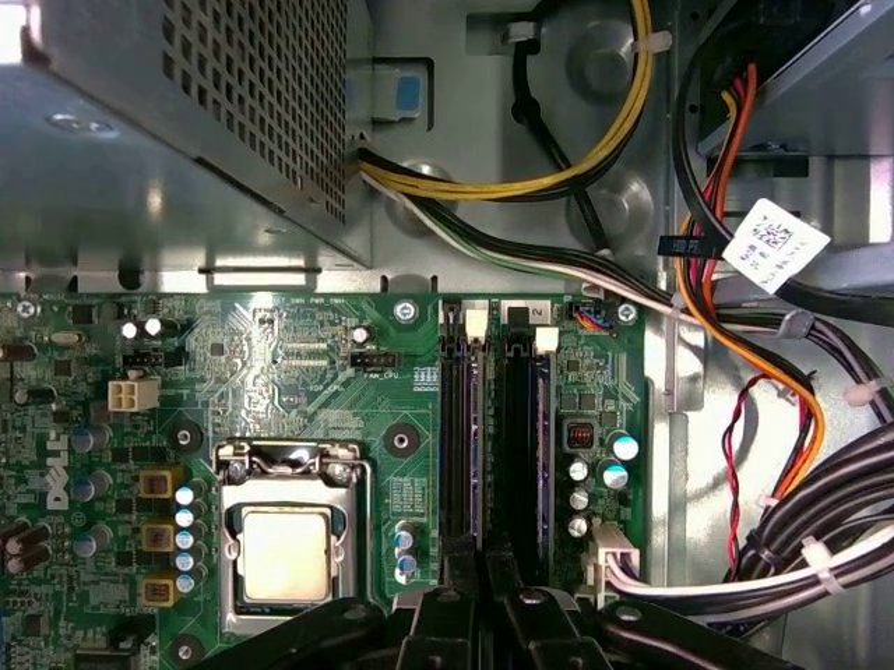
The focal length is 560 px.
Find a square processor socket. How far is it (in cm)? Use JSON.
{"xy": [281, 538], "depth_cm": 18.2}
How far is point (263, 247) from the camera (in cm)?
14.6
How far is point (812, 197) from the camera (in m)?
0.184
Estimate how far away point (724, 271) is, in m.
0.153
